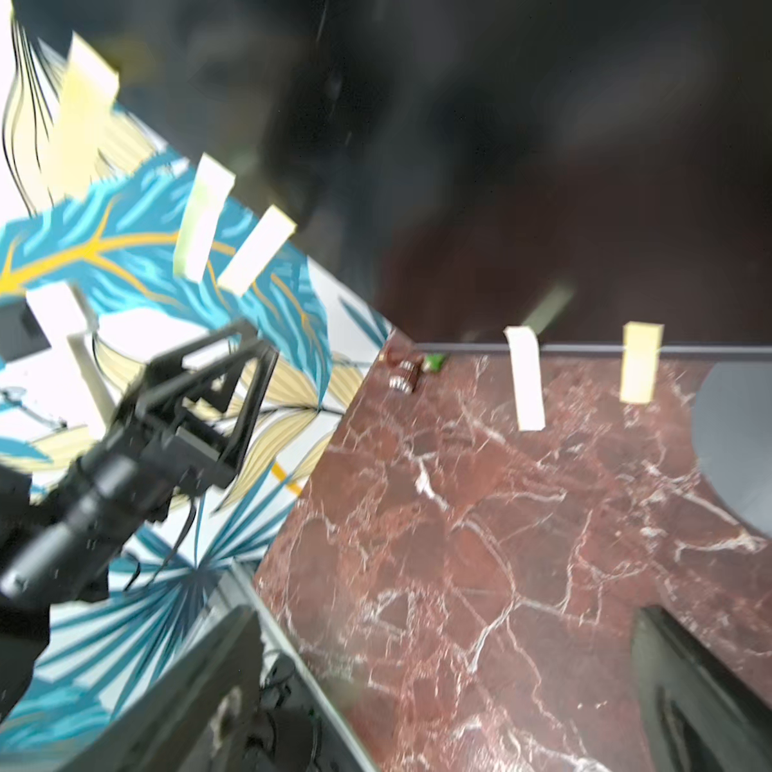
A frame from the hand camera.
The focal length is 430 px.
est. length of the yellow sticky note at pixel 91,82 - 7 cm
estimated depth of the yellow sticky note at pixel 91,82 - 21 cm
